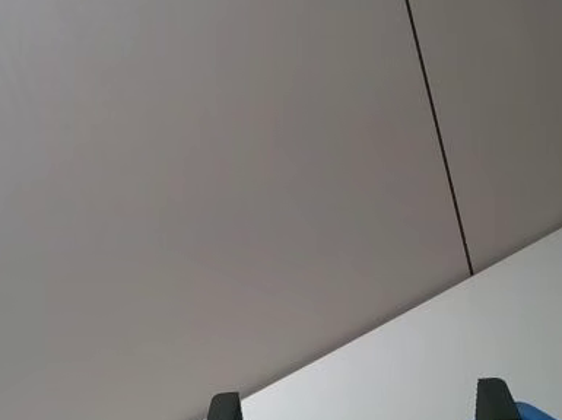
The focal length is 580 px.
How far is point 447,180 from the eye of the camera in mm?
612

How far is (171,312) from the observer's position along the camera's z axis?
1.683ft

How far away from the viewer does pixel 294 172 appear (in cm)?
54.2

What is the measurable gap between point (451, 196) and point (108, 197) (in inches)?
13.95

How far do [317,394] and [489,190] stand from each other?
0.992 feet

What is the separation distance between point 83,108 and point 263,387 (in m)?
0.301

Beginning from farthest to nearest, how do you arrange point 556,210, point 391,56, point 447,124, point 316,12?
point 556,210 → point 447,124 → point 391,56 → point 316,12

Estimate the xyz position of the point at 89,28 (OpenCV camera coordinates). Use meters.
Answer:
(-0.149, -0.142, 0.462)

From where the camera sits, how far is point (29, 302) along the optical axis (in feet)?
1.529

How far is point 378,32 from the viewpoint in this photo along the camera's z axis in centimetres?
55.5

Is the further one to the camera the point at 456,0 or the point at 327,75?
the point at 456,0

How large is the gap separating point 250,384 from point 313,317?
0.288 feet

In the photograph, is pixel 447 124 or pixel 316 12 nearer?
pixel 316 12

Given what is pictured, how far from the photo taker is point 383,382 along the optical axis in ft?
1.639

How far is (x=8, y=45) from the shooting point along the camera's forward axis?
44.3cm

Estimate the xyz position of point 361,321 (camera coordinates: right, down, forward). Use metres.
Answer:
(0.084, 0.116, 0.595)

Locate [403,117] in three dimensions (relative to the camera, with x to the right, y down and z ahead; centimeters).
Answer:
(12.5, -9.5, 57.9)

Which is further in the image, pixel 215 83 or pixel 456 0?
pixel 456 0

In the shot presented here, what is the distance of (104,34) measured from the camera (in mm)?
467

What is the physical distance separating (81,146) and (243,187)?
139 mm

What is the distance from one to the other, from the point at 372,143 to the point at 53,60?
294 mm

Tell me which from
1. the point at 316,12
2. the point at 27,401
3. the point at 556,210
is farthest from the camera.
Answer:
the point at 556,210

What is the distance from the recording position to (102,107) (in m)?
0.472
